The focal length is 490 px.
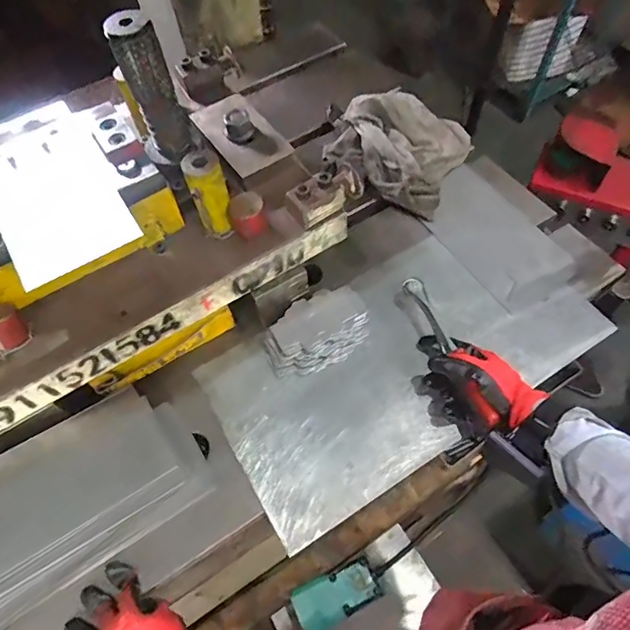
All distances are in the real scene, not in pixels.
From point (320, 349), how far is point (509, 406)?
0.231 metres

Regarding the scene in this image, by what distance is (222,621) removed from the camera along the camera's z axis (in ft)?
3.708

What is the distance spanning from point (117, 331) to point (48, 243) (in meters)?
0.114

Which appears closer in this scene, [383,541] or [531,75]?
[383,541]

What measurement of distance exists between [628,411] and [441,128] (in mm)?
1347

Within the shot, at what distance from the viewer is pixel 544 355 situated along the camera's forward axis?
0.622m

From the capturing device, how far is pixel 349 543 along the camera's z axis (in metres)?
1.231

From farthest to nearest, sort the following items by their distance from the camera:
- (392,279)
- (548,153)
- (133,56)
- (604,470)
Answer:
(548,153), (392,279), (133,56), (604,470)

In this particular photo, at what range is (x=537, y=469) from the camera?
47.7 centimetres

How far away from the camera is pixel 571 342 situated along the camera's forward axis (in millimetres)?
622

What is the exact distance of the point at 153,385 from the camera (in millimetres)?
624

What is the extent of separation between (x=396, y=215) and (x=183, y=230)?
1.113 ft

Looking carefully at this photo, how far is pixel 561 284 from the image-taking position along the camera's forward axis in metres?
0.686

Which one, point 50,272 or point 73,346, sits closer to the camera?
point 50,272

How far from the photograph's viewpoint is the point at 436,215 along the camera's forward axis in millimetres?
759

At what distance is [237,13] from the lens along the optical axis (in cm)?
98.0

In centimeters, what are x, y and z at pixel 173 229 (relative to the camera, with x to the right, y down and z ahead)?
(-17.2, -10.4, 59.3)

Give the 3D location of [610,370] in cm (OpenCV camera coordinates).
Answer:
(96.2, 18.1, 159.2)

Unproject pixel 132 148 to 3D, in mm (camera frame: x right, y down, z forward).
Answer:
(-208, -189, 556)

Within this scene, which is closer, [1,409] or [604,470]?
[604,470]

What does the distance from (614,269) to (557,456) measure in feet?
1.219

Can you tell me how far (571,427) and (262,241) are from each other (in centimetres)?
38.1

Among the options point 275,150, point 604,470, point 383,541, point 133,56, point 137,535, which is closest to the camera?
point 604,470
